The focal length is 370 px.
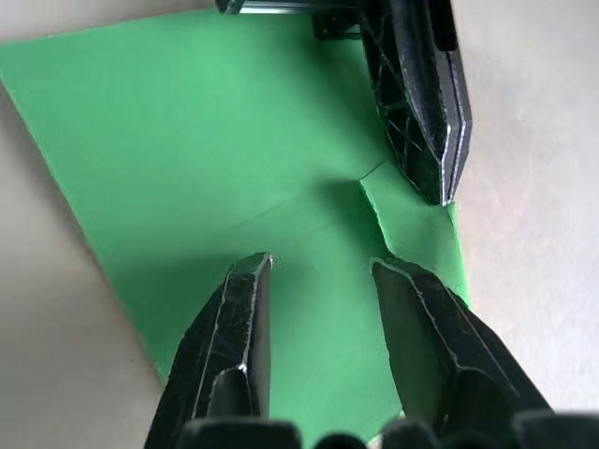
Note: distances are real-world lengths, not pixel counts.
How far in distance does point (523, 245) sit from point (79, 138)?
0.17 metres

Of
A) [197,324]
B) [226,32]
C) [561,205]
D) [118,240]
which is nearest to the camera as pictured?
[197,324]

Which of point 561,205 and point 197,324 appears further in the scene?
point 561,205

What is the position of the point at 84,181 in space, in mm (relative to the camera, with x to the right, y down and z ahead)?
(-60, -11, 101)

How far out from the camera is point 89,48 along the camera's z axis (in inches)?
4.17

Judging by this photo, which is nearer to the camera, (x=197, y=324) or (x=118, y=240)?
(x=197, y=324)

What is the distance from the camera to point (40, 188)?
10.0 centimetres

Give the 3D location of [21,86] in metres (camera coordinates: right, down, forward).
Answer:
(-0.078, -0.038, 0.101)

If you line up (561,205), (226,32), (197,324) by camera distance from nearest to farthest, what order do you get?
1. (197,324)
2. (226,32)
3. (561,205)

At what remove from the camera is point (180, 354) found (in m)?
0.06

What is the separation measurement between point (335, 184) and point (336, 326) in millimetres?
48

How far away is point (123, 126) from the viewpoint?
106mm

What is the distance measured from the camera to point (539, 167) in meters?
0.17

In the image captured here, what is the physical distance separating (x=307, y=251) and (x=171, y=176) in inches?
1.83

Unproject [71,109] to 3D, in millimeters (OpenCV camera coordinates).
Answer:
(-65, -32, 102)

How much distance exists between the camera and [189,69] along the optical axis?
0.12m

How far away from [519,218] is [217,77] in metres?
0.14

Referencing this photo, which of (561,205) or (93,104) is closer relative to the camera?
(93,104)

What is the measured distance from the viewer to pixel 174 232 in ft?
0.33

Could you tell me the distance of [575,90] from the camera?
0.20 metres

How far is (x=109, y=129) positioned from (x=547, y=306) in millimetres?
174

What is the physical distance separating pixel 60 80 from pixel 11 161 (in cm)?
2.6

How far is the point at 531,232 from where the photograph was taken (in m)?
0.16
